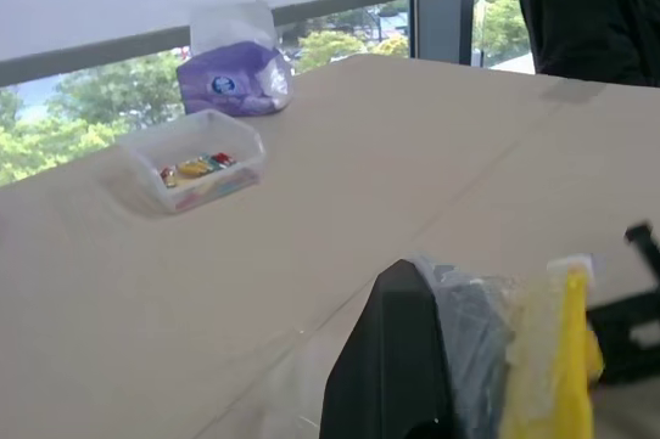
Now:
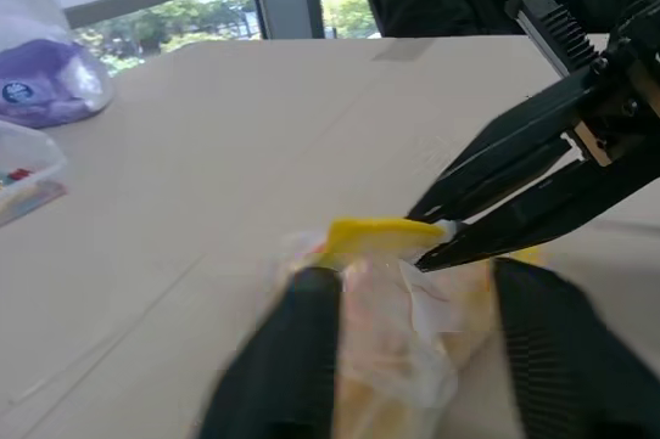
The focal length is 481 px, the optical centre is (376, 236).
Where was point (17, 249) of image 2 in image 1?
[223, 227]
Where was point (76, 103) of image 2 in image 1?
[265, 100]
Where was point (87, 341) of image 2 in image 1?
[290, 323]
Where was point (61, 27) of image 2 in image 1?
[267, 33]
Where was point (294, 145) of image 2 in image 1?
[466, 174]
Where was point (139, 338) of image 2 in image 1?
[336, 331]
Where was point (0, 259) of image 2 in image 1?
[210, 233]
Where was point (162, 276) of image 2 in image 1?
[352, 279]
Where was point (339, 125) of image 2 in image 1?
[509, 162]
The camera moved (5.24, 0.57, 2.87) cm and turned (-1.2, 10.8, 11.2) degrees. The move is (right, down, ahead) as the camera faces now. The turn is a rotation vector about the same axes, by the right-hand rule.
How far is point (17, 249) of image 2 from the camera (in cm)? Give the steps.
Same point in image 1: (223, 227)
Lens distortion: too large to triangulate
Depth ≈ 30.4 cm
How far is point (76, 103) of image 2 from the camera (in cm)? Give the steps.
Same point in image 1: (265, 100)
Lens distortion: too large to triangulate
Depth ≈ 49.0 cm
